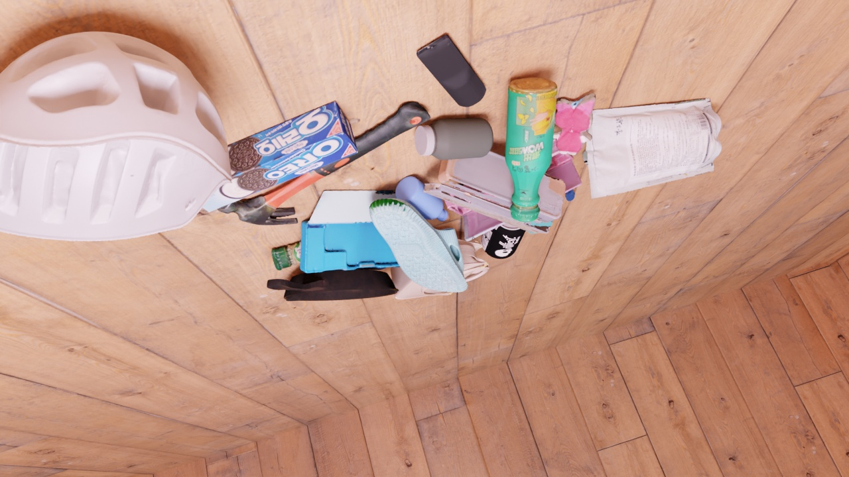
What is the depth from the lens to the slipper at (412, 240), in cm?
107.4
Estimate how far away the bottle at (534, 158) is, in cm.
88.7
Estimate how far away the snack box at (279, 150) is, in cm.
80.6
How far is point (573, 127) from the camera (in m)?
0.946
